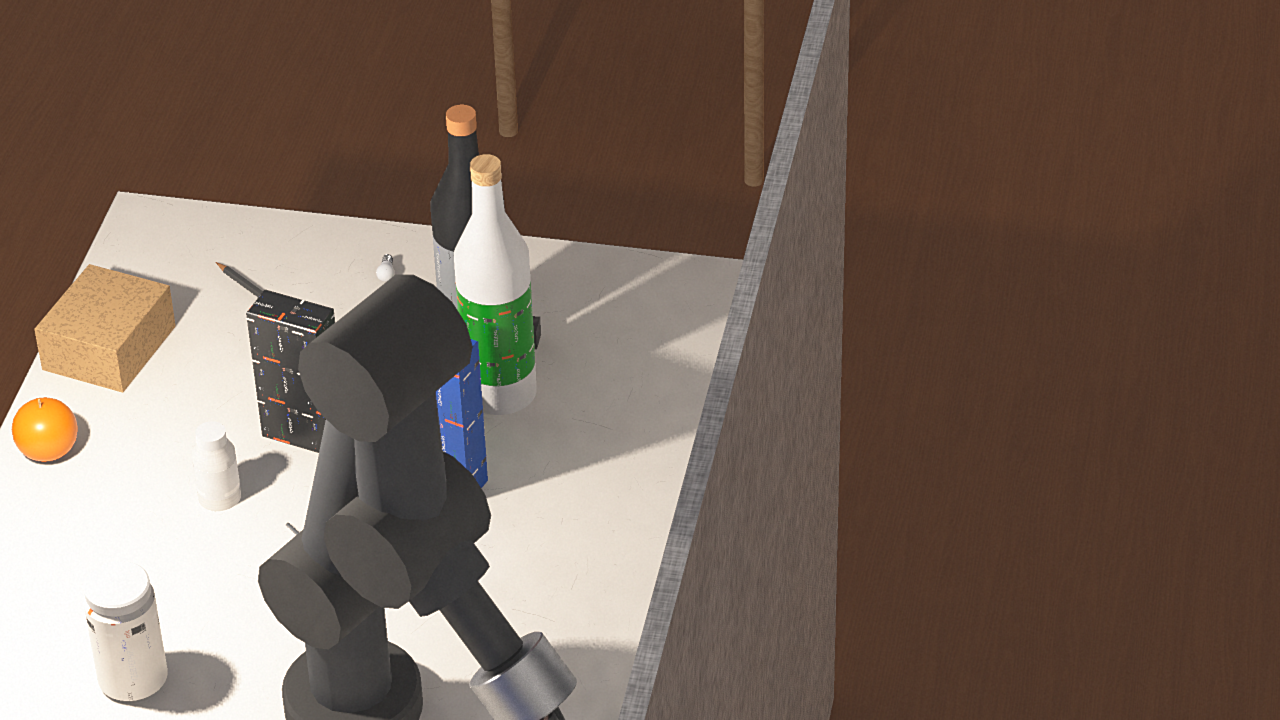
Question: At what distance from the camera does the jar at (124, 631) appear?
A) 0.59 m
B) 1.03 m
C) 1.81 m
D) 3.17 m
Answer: D)

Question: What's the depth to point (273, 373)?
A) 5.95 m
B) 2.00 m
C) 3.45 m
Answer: C)

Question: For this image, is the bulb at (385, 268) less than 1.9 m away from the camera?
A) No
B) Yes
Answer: A)

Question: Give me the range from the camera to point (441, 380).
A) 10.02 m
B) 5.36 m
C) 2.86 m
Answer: C)

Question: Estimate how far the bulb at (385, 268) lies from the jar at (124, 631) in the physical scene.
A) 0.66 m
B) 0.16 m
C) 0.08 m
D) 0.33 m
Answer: A)

